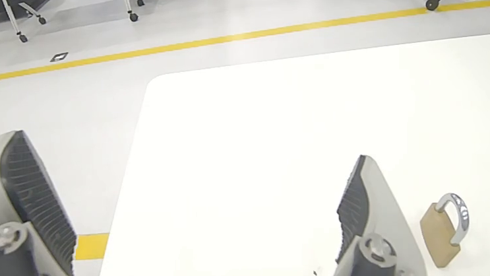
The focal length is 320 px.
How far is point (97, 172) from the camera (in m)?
1.449
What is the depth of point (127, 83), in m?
1.943
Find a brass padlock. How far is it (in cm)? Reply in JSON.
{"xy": [442, 238], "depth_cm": 25.0}
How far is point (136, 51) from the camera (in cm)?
226.4
